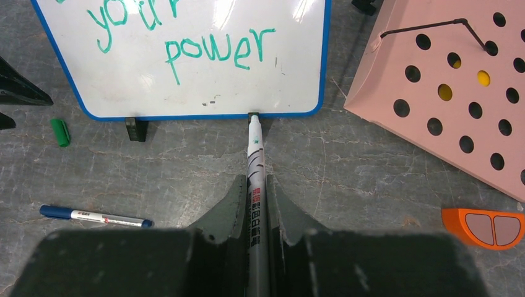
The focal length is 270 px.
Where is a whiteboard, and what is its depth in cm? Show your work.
Pixel: (266, 86)
Edge pixels: (59, 60), (325, 60)
Size in the image = 325 − 59 = 266 px
Real size ≈ 29.8 cm
Depth = focal length × real size / size in the image = 270 × 29.8 / 266 = 30.2 cm
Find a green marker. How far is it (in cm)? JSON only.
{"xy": [255, 149], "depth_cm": 15.4}
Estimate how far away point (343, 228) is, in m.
0.309
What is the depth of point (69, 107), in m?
0.373
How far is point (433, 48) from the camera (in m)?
0.294
